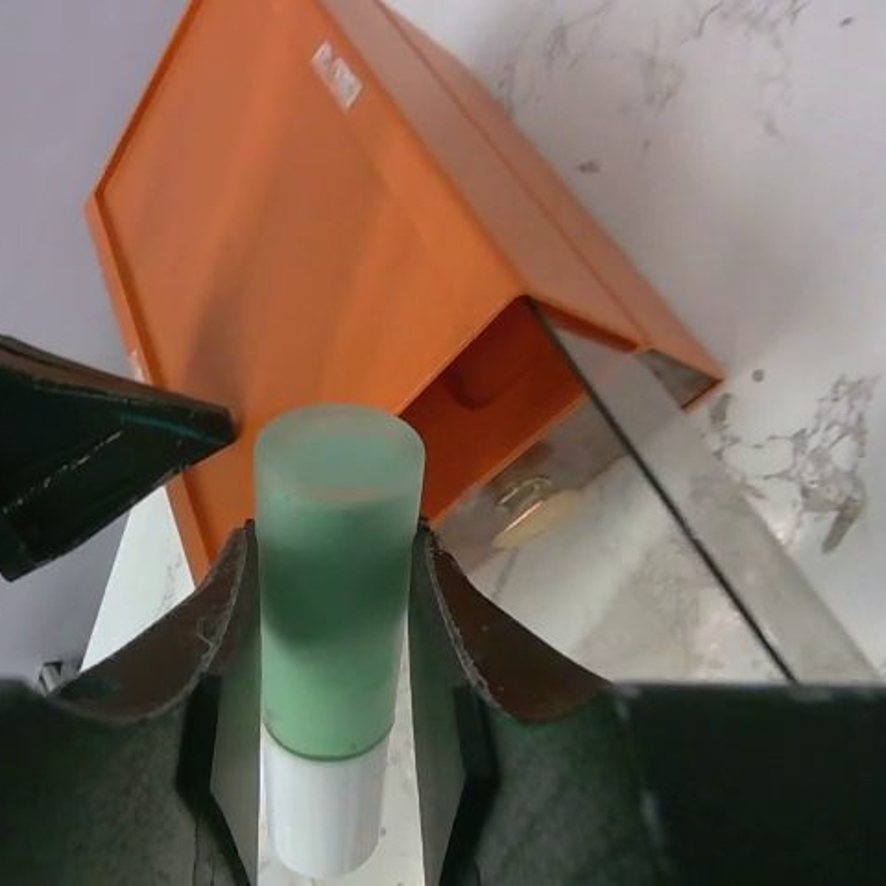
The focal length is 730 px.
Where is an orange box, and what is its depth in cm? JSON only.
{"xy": [325, 220], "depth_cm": 23.5}
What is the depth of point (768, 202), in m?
0.274
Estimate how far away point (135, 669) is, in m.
0.080
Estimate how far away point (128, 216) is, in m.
0.342
